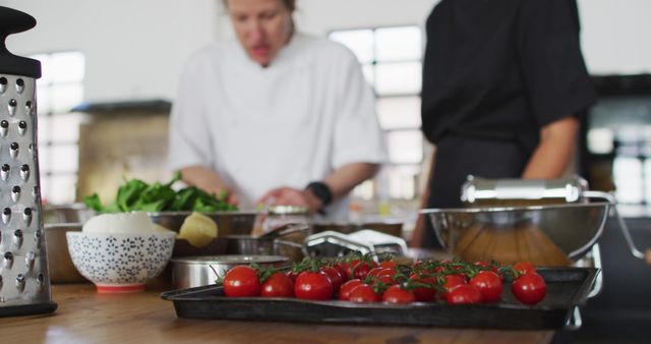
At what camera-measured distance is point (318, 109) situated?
2.25m

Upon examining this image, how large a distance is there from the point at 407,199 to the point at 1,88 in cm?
582

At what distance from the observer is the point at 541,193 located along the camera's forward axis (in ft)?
4.14

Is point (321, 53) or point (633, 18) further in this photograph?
point (633, 18)

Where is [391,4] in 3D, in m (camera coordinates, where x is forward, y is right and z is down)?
(6.51, 0.57, -1.45)

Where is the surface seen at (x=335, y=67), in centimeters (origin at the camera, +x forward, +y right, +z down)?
(225, 3, -31)

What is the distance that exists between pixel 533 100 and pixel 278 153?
0.81 metres

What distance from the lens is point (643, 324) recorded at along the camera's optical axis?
369 centimetres

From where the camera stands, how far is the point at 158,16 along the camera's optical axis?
7.05 m

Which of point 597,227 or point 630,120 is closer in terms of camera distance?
point 597,227

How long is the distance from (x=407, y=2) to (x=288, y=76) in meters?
4.46

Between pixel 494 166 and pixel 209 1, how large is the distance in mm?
5546

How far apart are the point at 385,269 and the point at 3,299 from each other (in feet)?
1.18

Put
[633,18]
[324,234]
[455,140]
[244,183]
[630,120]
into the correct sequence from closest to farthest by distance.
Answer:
1. [324,234]
2. [455,140]
3. [244,183]
4. [630,120]
5. [633,18]

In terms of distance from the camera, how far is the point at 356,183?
84.7 inches

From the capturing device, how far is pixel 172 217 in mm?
1220

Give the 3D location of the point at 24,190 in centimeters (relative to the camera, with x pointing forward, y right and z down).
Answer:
(74, -30, 2)

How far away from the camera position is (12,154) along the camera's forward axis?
733mm

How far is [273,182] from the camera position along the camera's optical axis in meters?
2.22

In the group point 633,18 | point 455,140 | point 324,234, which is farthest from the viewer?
point 633,18

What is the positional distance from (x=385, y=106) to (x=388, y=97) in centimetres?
9

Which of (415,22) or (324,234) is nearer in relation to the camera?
(324,234)

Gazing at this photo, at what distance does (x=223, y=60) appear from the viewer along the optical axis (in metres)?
2.29
